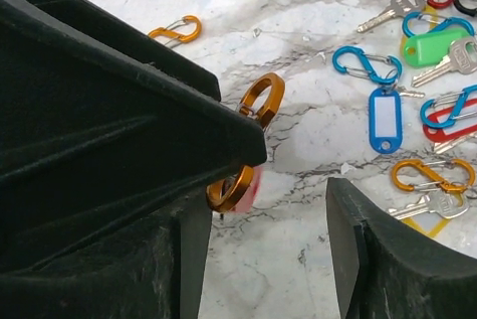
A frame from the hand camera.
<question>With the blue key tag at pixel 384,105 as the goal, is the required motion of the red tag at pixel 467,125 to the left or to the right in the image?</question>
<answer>Left</answer>
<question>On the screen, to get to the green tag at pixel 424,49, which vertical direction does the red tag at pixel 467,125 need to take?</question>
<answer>Up</answer>
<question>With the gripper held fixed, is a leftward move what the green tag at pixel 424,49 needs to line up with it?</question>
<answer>Yep</answer>
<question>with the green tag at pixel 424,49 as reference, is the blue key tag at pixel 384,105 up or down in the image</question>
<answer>Down</answer>
